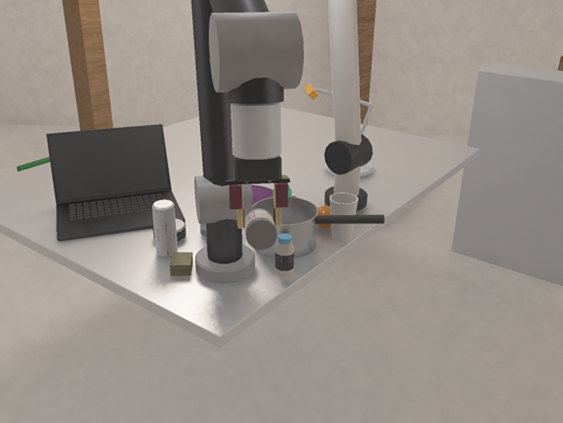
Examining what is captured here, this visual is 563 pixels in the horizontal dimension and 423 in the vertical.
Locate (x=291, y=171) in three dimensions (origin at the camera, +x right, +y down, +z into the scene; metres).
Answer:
(0.032, -0.134, 1.976)

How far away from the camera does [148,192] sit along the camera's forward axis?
69.71 inches

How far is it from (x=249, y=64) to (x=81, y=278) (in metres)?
2.028

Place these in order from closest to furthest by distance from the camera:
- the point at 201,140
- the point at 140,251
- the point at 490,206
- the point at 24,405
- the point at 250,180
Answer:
the point at 250,180, the point at 201,140, the point at 140,251, the point at 24,405, the point at 490,206

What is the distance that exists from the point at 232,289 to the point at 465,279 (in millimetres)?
1588

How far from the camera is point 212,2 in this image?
920 mm

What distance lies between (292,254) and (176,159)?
86.9cm

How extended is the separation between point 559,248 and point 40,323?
2158 mm

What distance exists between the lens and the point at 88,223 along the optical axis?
158.1 cm

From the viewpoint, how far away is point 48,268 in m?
2.641

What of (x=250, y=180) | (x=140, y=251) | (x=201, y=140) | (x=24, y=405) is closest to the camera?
(x=250, y=180)

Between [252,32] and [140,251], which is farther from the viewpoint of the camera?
[140,251]

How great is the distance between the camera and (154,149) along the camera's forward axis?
5.843 feet

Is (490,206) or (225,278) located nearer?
(225,278)

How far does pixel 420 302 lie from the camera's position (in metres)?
2.428

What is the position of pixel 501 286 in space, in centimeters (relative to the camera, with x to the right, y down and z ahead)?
(95.7, 32.6, 254.8)

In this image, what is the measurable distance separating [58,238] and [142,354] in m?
0.752

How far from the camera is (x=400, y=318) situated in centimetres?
232.7

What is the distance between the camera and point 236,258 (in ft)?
4.437

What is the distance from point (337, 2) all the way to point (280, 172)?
80.4cm

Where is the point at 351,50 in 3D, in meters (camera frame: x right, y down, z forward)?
(0.185, -0.424, 1.546)

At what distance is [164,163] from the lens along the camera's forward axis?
1.788 m
